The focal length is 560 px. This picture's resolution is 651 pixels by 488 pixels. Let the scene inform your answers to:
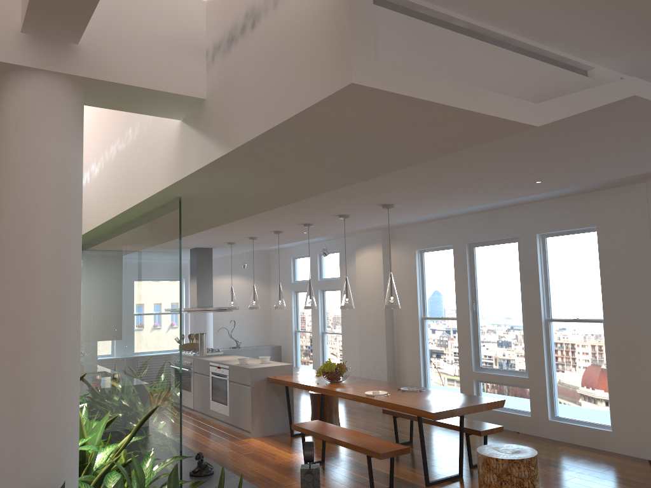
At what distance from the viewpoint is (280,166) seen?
104 inches

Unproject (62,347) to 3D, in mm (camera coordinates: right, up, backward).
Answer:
(-1028, -404, -2204)

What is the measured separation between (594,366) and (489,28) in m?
4.91

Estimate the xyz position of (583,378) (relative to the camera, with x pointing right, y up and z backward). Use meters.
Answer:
(2.81, -1.47, -6.15)

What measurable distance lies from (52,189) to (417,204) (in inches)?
148

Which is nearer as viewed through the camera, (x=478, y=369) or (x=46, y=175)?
(x=46, y=175)

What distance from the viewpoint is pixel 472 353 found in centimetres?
737

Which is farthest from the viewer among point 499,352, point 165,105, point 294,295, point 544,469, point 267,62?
point 294,295

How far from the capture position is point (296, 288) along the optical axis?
11115mm

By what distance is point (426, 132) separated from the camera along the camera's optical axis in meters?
2.17

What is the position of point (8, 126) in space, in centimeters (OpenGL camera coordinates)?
(-124, 46, -221)

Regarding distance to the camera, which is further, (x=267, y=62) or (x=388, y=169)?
(x=388, y=169)

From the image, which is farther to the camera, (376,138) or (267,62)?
(376,138)

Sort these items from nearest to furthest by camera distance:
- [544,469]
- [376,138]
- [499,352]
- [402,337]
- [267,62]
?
[267,62] → [376,138] → [544,469] → [499,352] → [402,337]

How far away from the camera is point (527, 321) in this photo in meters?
6.67

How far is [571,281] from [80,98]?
18.3 ft

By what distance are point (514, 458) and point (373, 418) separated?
11.9 feet

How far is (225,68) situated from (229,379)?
562 cm

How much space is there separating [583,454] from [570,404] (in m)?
0.64

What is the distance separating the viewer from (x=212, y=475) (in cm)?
416

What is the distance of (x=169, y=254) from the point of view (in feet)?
11.3

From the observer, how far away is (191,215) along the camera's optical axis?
4058 millimetres

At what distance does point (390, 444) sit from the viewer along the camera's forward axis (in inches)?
190
